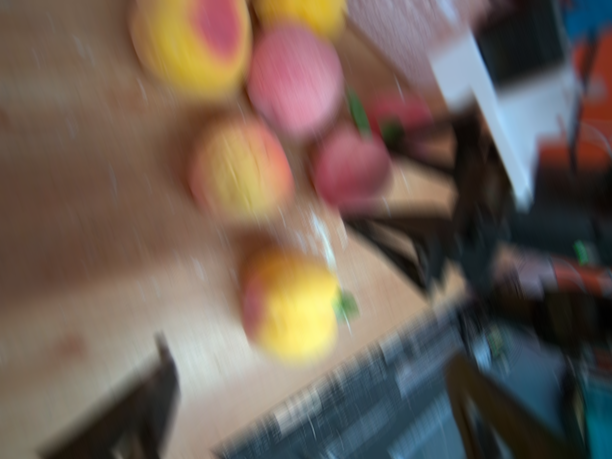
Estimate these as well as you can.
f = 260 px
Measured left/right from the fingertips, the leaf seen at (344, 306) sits 3.5 cm right.
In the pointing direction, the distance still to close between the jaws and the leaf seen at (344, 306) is 9.9 cm.
